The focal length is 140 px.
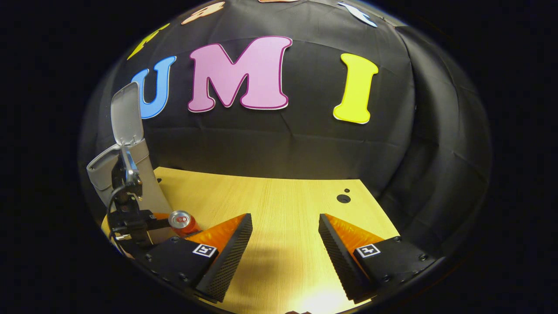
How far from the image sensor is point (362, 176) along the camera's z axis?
0.589 metres

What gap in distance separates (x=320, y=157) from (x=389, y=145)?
357 mm

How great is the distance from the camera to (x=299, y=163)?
54.0cm

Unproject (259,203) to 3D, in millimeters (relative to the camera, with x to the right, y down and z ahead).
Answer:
(-70, 159, 428)

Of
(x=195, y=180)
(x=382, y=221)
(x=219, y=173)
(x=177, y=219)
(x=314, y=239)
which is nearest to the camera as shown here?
(x=177, y=219)

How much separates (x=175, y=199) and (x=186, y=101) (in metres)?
0.402

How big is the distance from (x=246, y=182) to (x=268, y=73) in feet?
1.485

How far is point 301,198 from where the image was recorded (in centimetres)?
47.2

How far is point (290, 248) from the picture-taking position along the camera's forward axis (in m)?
0.277

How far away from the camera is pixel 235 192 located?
47.4cm

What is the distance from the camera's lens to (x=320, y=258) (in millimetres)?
245

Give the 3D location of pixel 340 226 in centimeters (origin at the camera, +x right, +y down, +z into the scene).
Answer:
(5.6, 6.9, 10.9)

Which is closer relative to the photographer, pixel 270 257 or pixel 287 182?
pixel 270 257

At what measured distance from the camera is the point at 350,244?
7.6 cm

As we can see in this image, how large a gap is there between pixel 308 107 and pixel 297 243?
17.85 inches

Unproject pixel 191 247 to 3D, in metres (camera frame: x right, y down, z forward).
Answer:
(-0.059, 0.065, 0.059)

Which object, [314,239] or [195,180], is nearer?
[314,239]

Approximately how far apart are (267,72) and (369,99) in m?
0.379

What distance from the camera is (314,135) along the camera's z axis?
1.551ft

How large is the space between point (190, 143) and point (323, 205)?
1.902 feet

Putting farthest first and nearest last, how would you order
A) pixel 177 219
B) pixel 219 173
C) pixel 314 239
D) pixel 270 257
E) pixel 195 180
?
1. pixel 219 173
2. pixel 195 180
3. pixel 314 239
4. pixel 270 257
5. pixel 177 219

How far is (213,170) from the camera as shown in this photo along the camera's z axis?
56.3cm

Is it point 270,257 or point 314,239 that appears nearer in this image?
point 270,257
